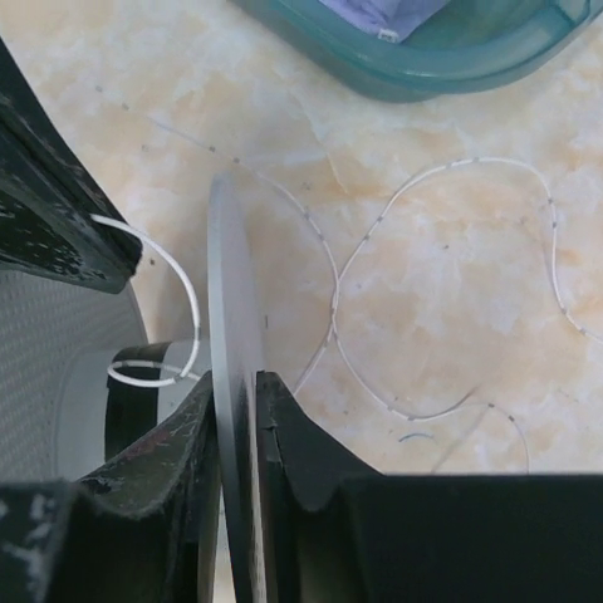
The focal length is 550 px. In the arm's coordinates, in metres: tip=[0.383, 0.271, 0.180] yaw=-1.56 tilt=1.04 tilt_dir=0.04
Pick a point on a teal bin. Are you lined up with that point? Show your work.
Teal bin: pixel (498, 44)
Where the gripper would land if lowered vertically: (242, 380)
Error right in the image ≈ 0.109 m
Error up in the image ≈ 0.150 m
Image right, in the arm's axes = (cos(yaw), sin(yaw)) = (cos(-1.56), sin(-1.56)) = (0.011, -1.000)
Image up, in the arm's axes = (-sin(yaw), cos(yaw)) = (1.000, 0.011)
Move = error right · image right + error up · image up = 0.109 · (0.011, -1.000) + 0.150 · (1.000, 0.011) = (0.151, -0.107) m
New position = tip + move = (0.383, 0.271) + (0.151, -0.107) = (0.534, 0.164) m
Distance to move = √(0.151² + (-0.107)²) = 0.185 m
Lined up (within 0.02 m)? 0.185 ≥ 0.02, so no
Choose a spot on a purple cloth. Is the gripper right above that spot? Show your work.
Purple cloth: pixel (395, 24)
Where the gripper would land if lowered vertically: (242, 380)
Error right in the image ≈ 0.077 m
Error up in the image ≈ 0.203 m
Image right, in the arm's axes = (cos(yaw), sin(yaw)) = (cos(-1.56), sin(-1.56)) = (0.011, -1.000)
Image up, in the arm's axes = (-sin(yaw), cos(yaw)) = (1.000, 0.011)
Move = error right · image right + error up · image up = 0.077 · (0.011, -1.000) + 0.203 · (1.000, 0.011) = (0.204, -0.075) m
New position = tip + move = (0.383, 0.271) + (0.204, -0.075) = (0.587, 0.196) m
Distance to move = √(0.204² + (-0.075)²) = 0.217 m
Lined up (within 0.02 m)? 0.217 ≥ 0.02, so no
